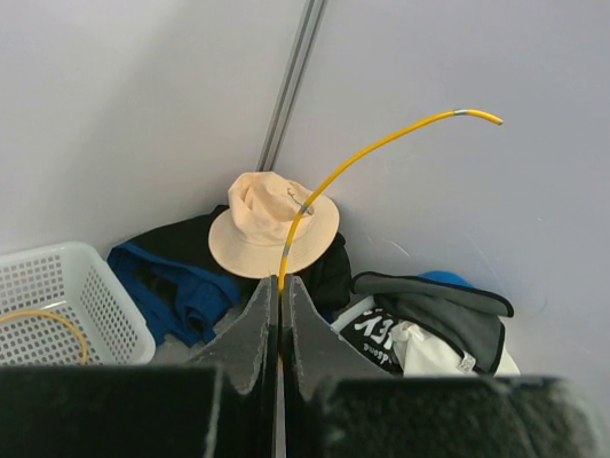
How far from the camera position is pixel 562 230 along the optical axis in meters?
0.69

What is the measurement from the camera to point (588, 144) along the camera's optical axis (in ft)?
2.08

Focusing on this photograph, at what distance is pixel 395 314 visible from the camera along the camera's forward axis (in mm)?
771

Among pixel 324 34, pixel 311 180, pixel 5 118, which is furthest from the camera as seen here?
pixel 311 180

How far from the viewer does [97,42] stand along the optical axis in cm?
58.9

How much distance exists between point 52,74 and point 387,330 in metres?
0.63

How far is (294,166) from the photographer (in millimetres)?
1001

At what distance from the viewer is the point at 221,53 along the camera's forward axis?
2.484 feet

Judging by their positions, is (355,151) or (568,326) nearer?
(568,326)

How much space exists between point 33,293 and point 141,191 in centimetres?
24.6

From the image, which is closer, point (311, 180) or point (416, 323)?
point (416, 323)

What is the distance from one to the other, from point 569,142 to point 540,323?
0.29m

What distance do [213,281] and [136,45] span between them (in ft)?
1.28

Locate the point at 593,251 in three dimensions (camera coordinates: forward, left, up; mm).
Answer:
(668, -422, -33)

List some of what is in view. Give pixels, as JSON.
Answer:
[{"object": "yellow wire", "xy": [372, 148]}]

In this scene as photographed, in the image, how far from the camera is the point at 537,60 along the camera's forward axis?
64.4cm

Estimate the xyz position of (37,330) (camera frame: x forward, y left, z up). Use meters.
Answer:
(0.681, 0.420, -0.159)

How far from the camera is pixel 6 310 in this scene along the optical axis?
0.68 m
